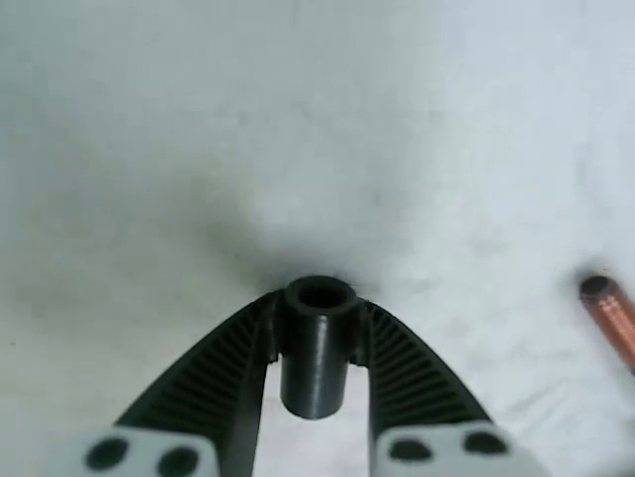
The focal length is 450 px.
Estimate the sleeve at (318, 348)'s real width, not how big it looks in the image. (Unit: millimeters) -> Around 21 mm, I'd say.
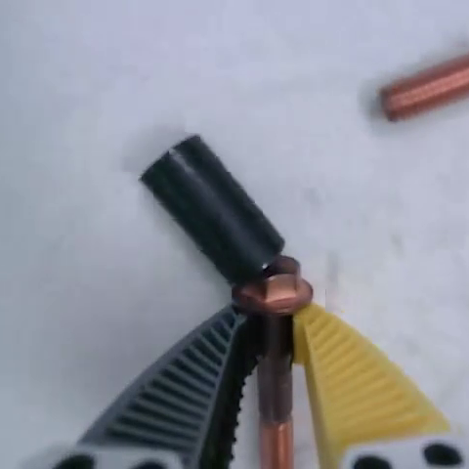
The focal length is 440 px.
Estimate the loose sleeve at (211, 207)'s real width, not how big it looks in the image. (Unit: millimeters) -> Around 19 mm, I'd say.
